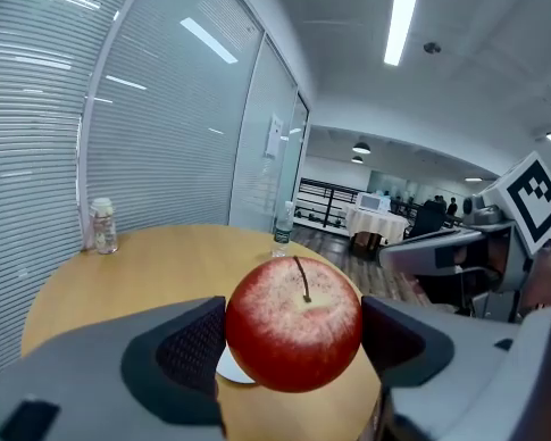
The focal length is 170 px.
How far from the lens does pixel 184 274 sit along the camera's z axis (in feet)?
1.594

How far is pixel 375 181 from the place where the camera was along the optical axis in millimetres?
4222

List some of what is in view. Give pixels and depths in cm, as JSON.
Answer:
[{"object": "apple", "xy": [295, 323], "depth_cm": 6.0}]

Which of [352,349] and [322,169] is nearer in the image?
[352,349]

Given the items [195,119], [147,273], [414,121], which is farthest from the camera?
[414,121]

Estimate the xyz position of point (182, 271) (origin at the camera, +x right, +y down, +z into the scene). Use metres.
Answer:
(-0.292, 0.157, 0.498)

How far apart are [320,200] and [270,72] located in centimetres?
301.2

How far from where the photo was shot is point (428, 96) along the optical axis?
210.4 cm

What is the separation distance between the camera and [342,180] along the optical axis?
14.912ft

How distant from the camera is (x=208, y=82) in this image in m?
0.883

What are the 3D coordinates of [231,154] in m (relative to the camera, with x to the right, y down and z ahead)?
(-0.367, -0.540, 1.339)

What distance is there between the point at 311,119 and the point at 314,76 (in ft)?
2.739

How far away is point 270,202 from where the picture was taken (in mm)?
2394

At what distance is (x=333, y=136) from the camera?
436.9 centimetres

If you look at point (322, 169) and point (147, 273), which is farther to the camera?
point (322, 169)

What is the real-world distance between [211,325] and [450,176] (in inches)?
237.22

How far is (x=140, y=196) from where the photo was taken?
75.9 centimetres

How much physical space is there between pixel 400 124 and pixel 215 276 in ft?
12.424
